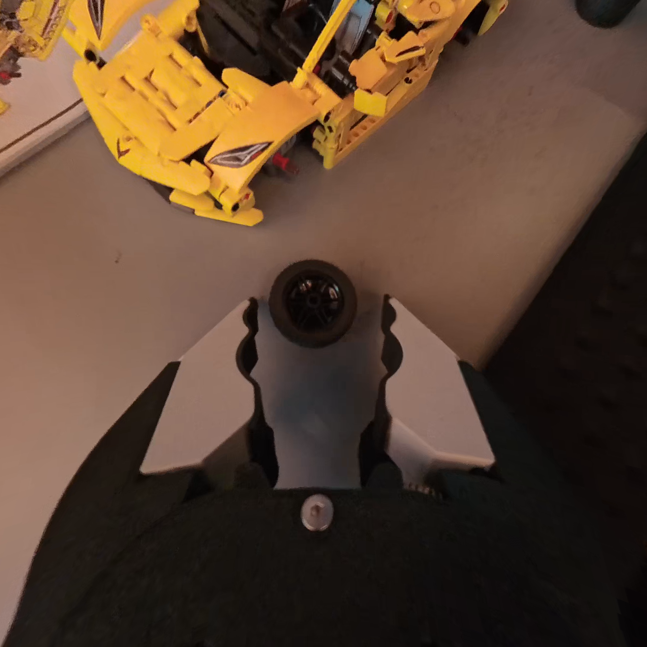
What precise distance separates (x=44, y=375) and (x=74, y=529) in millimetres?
132

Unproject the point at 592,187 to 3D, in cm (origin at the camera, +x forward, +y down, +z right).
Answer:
(19.3, -9.6, 19.1)

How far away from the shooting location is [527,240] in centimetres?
18.1

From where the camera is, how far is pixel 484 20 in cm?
19.7

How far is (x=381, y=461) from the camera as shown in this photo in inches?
5.72

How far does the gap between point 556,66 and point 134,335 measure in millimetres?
356

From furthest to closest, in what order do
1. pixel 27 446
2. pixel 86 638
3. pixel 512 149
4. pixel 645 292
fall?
pixel 512 149, pixel 645 292, pixel 27 446, pixel 86 638

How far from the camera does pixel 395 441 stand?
0.233ft

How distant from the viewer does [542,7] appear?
0.722 feet

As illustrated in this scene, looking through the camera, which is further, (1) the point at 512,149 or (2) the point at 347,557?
(1) the point at 512,149

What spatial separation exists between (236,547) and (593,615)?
0.057 m

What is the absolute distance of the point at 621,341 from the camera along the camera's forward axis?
0.484 feet

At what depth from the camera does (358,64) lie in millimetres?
142

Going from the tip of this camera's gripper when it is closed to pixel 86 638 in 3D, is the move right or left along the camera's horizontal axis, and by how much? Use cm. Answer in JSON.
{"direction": "left", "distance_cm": 3.2}

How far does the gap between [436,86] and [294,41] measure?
116mm

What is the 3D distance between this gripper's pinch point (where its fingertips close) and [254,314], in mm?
43

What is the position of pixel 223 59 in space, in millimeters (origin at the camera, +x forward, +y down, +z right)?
(136, -132, -50)

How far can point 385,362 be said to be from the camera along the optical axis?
114 millimetres

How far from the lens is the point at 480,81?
0.201m

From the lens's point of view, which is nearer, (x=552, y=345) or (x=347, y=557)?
(x=347, y=557)

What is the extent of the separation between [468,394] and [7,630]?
0.220 meters

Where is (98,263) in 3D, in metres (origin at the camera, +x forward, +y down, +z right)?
(0.152, -0.034, -0.126)

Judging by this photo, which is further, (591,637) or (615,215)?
(615,215)

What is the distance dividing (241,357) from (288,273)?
5.4 centimetres

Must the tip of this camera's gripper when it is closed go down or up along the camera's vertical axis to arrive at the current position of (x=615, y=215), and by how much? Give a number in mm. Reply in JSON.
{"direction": "up", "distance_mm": 53}

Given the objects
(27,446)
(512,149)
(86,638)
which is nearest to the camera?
(86,638)

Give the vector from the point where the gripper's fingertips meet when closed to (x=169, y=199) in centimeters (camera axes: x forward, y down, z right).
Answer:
(0.6, -5.8, -9.0)
